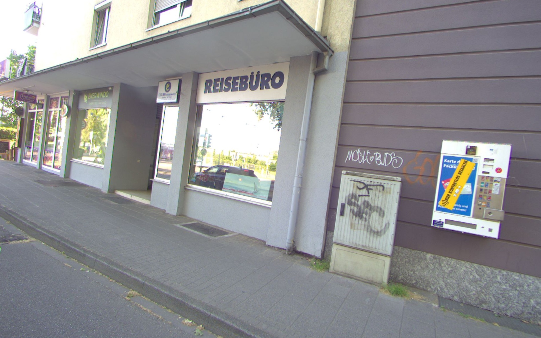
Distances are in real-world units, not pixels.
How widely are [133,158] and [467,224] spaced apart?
8.71 m

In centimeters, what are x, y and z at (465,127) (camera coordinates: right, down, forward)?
(244, -50, 362)

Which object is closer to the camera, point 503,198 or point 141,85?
point 503,198

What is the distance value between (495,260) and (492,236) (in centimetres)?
41

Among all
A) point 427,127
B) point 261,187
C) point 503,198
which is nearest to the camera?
point 503,198

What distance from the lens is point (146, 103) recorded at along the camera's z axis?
9149 mm

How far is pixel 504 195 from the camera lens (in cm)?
320

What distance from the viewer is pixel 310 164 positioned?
14.9 ft

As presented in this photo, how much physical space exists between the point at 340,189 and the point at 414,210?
3.37 feet

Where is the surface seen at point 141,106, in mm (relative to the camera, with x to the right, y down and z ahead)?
(-4034, -1871, 9041)

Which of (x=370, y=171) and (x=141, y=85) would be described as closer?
(x=370, y=171)

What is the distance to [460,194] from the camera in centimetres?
339

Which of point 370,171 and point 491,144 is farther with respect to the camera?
point 370,171

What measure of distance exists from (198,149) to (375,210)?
4.15m

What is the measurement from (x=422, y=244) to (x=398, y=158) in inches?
44.8

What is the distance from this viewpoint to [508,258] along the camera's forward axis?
3360mm

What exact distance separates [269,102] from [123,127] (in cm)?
550

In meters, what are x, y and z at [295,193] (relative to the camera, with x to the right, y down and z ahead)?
(0.40, 0.37, 4.51)

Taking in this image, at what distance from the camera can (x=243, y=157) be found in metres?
10.4

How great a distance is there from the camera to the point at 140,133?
9085 millimetres

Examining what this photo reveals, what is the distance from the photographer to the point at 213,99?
6211 mm

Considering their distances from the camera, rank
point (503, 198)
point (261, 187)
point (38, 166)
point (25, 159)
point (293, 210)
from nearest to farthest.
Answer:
point (503, 198), point (293, 210), point (261, 187), point (38, 166), point (25, 159)

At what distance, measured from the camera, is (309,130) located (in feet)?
15.1
